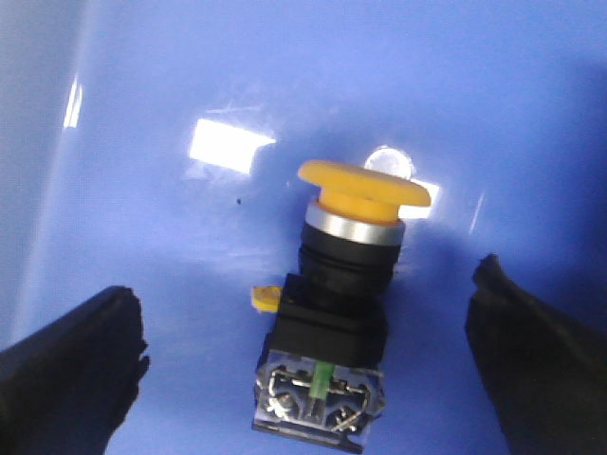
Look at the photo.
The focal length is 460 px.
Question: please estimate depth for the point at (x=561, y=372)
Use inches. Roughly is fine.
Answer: about 3 inches

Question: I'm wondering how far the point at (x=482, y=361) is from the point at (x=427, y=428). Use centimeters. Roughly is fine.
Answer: about 8 centimeters

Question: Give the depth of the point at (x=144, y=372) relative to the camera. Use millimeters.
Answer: about 162 millimeters

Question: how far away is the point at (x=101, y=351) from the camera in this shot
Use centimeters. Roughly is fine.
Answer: about 8 centimeters

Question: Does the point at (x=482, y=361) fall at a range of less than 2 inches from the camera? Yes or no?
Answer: no

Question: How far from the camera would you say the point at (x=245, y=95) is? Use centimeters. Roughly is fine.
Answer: about 15 centimeters

